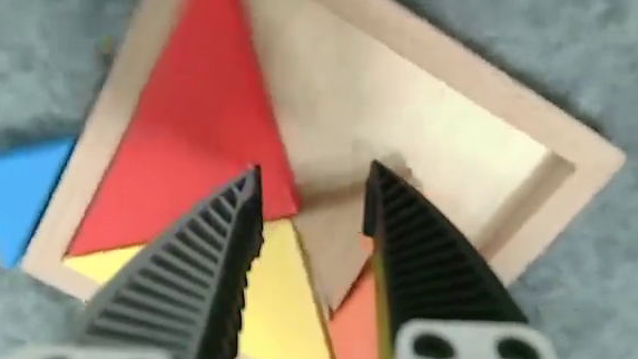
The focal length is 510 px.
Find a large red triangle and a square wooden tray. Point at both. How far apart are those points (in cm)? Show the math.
Large red triangle: at (199, 126), depth: about 12.4 cm
Square wooden tray: at (440, 47), depth: about 11.7 cm
Offset in the image plane: about 6.0 cm
Depth offset = 12.4 - 11.7 = 0.7 cm
Straight-line distance = sqrt(offset in the image plane^2 + depth offset^2) = sqrt(6.0^2 + 0.7^2) = 6.0 cm
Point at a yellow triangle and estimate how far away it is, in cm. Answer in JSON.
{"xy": [277, 293], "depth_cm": 14.2}
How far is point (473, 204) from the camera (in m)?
0.136
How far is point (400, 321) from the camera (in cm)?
8.1
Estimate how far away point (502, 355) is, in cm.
7.4
